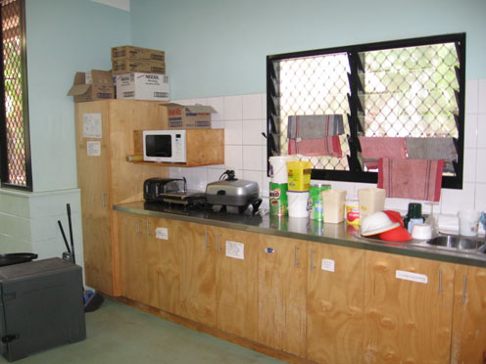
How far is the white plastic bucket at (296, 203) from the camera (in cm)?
320.5
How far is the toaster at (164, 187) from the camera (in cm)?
392.0
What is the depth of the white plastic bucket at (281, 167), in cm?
330.7
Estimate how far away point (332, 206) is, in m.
3.027
